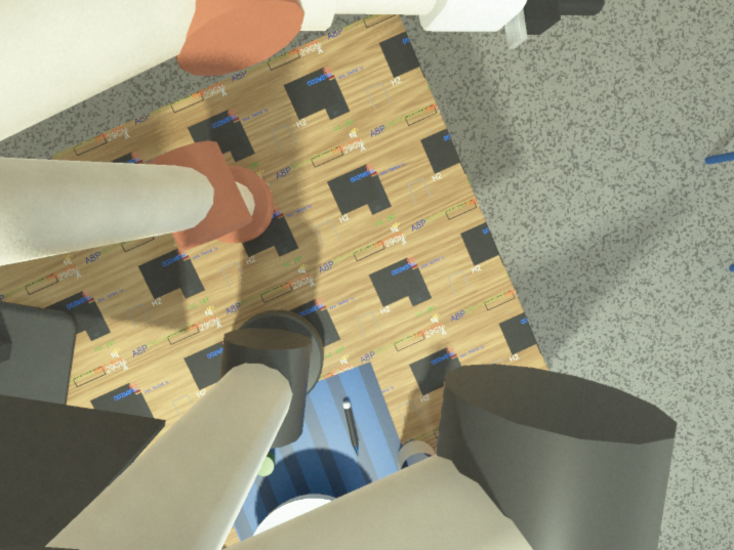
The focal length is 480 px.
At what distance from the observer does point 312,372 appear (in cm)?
68.6

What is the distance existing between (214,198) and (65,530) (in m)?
0.308

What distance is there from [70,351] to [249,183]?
0.359 meters

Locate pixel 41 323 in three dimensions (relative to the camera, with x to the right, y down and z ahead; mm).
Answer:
(-467, 69, 681)

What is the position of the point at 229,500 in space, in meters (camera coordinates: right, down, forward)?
(-0.090, 0.147, 0.314)

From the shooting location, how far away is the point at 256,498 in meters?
0.735

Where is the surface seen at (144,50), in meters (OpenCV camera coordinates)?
(-0.113, -0.113, 0.237)

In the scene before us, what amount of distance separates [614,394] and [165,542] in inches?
9.46

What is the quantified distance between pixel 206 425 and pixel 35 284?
49.7 centimetres

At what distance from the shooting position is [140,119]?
26.45 inches

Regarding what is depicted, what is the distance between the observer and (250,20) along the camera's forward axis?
266mm

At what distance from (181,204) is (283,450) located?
1.498 ft

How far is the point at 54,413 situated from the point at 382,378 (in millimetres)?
425

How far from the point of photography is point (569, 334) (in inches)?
64.53

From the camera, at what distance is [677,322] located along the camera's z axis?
5.441ft

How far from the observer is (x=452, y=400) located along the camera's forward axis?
0.224 m

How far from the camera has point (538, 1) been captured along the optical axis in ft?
1.116

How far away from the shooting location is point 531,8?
338 mm
